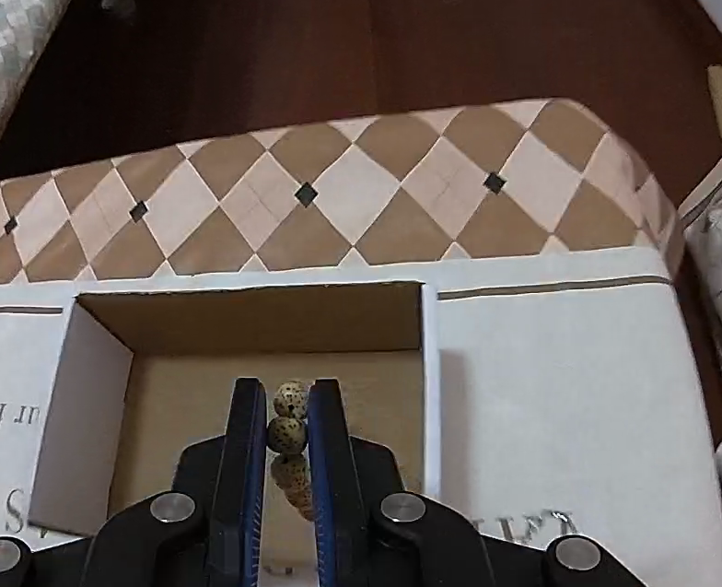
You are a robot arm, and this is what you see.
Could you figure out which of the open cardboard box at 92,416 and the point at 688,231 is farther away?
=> the point at 688,231
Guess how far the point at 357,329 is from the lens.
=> 0.288m
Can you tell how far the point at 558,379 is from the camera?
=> 0.292m
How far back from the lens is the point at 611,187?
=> 0.341m
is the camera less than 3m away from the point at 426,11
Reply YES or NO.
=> YES
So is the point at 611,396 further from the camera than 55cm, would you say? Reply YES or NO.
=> NO
